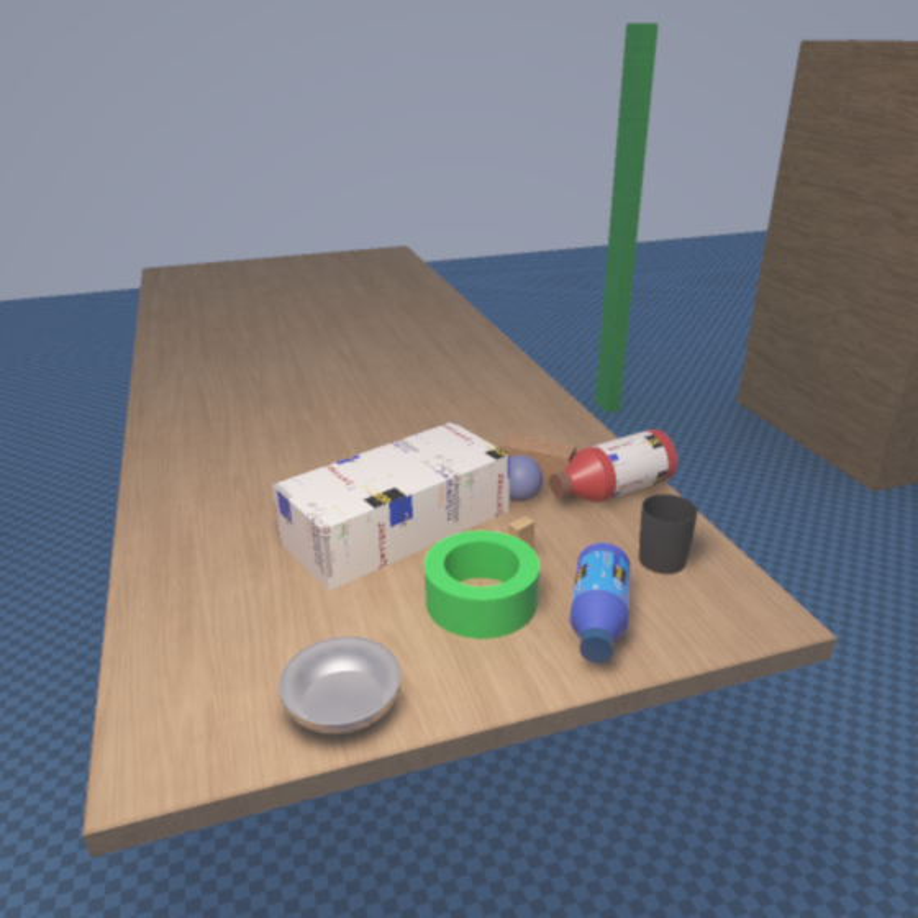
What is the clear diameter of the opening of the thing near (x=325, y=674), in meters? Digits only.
0.098
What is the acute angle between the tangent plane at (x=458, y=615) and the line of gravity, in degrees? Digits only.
0
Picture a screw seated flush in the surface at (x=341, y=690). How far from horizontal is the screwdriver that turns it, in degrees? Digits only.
90
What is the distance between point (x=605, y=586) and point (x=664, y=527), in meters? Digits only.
0.114
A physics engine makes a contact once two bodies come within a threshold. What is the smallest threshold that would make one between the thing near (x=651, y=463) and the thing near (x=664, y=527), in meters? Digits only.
0.081
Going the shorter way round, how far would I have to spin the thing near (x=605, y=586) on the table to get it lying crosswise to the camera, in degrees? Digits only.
78
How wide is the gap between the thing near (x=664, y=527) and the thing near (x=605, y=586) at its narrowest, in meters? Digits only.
0.040
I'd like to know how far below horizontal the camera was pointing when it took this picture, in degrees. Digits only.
29
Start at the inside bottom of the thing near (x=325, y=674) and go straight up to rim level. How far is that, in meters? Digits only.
0.025
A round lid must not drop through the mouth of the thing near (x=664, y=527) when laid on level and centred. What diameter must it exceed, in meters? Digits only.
0.055
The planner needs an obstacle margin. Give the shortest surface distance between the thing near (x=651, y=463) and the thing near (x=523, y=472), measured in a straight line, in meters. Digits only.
0.009
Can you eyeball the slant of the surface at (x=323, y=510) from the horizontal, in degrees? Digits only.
0
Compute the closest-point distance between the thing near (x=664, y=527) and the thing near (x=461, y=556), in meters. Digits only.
0.126
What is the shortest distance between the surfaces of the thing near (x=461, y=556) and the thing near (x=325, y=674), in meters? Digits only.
0.078
